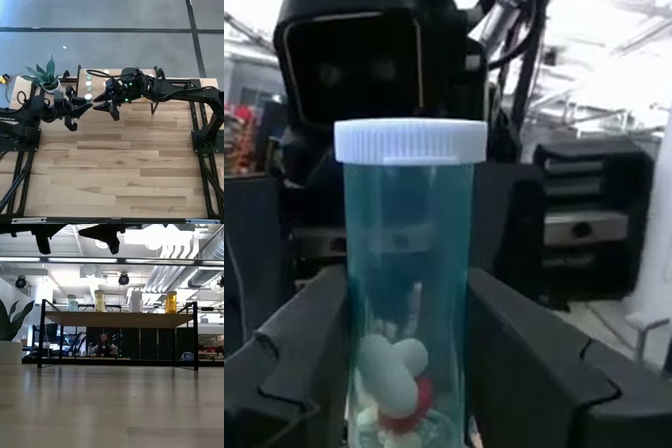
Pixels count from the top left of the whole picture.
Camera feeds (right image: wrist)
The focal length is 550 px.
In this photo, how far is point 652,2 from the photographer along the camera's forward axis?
15.821 feet

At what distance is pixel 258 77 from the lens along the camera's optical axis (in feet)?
17.098

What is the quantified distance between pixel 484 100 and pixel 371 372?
4.76 inches

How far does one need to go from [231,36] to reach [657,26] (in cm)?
383.7

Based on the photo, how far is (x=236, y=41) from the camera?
16.354 ft

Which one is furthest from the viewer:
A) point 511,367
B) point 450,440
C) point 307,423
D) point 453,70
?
point 453,70

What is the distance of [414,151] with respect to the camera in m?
0.089

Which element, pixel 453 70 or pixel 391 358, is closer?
pixel 391 358

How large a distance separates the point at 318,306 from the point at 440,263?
0.022 m

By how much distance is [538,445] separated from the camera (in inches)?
2.82

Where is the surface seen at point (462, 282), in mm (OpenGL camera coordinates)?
(2, -10, -98)

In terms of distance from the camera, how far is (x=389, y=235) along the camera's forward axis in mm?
91

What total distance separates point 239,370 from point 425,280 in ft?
0.122

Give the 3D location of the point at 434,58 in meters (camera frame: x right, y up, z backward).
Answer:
(-0.004, 0.051, -0.169)

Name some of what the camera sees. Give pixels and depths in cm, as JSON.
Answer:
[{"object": "green medicine bottle", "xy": [406, 297], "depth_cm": 9.3}]

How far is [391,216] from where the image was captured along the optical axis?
0.090 metres

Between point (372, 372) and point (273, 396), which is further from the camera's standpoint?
point (372, 372)

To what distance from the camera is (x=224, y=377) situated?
0.201 ft
